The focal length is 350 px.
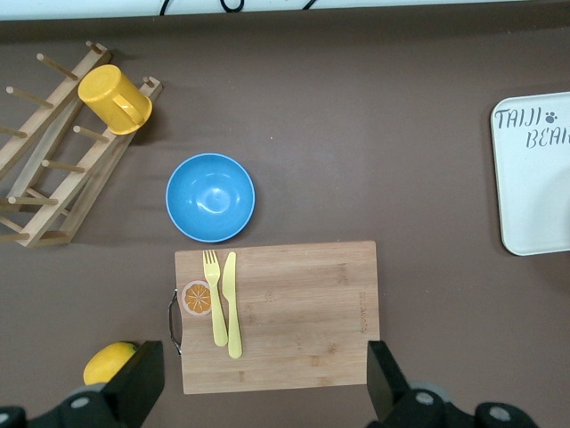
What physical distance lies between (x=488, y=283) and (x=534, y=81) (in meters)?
0.35

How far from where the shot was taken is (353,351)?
0.57 m

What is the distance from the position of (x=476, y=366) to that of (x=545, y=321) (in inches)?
5.61

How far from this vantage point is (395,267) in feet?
1.92

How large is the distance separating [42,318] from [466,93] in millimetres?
813

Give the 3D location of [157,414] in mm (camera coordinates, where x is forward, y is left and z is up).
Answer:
(582, 222, -333)

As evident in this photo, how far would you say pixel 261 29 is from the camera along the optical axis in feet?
1.89

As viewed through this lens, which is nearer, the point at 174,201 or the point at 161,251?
the point at 174,201

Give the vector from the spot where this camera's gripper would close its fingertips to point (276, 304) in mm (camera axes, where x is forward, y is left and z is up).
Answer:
(403, 8, -80)

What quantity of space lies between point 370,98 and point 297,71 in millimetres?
129

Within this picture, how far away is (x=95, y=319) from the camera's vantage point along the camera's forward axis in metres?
0.58

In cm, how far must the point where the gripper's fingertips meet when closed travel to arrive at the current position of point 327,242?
41.6

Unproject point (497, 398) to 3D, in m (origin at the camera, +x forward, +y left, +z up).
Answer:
(0.590, -0.362, -0.311)

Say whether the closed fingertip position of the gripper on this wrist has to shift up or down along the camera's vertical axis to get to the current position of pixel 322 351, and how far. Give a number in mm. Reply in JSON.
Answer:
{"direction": "down", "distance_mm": 158}

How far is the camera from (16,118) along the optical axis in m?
0.57

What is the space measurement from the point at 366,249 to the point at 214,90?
36.6 cm

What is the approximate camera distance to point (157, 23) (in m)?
0.57

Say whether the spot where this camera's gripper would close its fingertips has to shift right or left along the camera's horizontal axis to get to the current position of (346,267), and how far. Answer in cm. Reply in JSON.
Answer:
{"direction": "right", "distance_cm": 10.8}

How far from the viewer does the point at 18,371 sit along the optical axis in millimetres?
578

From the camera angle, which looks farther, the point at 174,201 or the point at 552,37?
the point at 552,37

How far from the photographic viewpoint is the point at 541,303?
23.19 inches

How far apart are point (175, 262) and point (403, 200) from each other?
39.8 cm

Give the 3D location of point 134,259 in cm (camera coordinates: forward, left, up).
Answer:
(57.8, 25.8, -7.1)

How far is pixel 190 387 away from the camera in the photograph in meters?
0.57
